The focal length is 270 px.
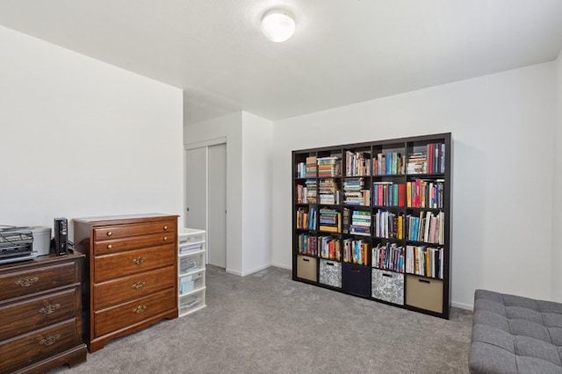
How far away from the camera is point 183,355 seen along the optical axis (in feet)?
6.63

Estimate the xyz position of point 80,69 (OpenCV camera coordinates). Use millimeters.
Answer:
(-1798, -1051, 2379)

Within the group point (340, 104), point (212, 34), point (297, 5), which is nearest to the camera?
point (297, 5)

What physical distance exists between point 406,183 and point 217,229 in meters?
2.98

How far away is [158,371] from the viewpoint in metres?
1.83

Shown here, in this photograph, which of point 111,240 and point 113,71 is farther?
point 113,71

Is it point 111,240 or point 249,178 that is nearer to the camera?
point 111,240

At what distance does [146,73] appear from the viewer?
108 inches

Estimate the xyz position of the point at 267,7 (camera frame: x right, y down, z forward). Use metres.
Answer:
(-0.09, -1.18, 1.74)

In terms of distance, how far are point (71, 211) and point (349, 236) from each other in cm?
296

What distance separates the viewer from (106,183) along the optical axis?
8.33 ft

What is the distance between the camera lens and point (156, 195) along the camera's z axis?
292 cm

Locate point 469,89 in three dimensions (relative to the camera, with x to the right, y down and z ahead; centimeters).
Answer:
(200, -104, 282)

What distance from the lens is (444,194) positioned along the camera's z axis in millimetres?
2621

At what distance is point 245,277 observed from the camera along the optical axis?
3.83 m

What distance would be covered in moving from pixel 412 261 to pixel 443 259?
0.29m

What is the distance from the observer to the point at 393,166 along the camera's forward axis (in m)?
2.98

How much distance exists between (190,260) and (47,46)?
2.28 metres

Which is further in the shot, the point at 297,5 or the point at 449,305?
the point at 449,305

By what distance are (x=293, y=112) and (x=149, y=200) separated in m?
2.36

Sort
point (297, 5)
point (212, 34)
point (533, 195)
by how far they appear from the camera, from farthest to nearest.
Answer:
point (533, 195) > point (212, 34) > point (297, 5)

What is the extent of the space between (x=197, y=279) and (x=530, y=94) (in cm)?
381

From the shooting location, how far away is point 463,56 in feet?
7.74
